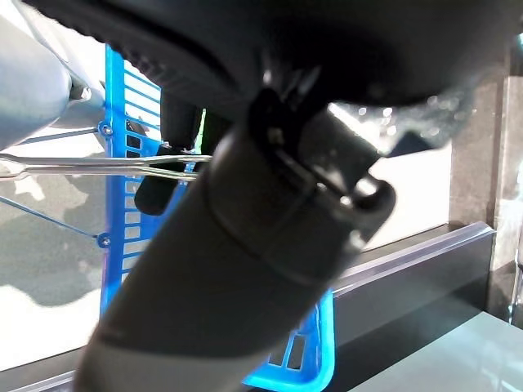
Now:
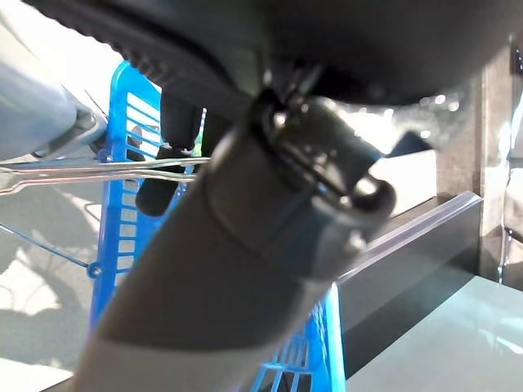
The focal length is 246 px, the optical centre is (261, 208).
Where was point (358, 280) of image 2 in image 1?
[354, 296]
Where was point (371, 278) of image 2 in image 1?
[368, 296]
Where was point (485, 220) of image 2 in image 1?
[497, 254]
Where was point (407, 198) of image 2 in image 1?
[415, 222]
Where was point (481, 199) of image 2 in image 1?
[494, 231]
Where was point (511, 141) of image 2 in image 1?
out of view
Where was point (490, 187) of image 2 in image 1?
[505, 220]
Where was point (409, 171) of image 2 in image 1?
[420, 195]
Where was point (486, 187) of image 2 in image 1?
[500, 219]
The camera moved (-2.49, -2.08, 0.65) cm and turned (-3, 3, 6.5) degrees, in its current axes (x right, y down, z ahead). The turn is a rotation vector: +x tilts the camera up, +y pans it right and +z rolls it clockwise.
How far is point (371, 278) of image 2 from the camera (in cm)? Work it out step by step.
In image 1: (368, 296)
Lens distortion: small
With the camera's turn undone = (368, 296) rotated by (3, -3, -6.5) degrees = (360, 269)
Shift in x = 360 - 371 = -11 px
Pixels from centre = 360 - 261 = 99 px
Depth = (focal length × move right - pixels from centre × move ahead) / shift = (246 × (-2.49) - 99 × 0.65) / (-11) = (-612.54 - 64.35) / (-11) = -676.89 / (-11) = 61.5 cm
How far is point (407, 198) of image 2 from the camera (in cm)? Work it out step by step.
In image 1: (415, 222)
Lens distortion: small
With the camera's turn undone = (415, 222) rotated by (3, -3, -6.5) degrees = (398, 193)
Shift in x = 398 - 407 = -9 px, too small to triangulate
Depth by eye ≈ 86.3 cm
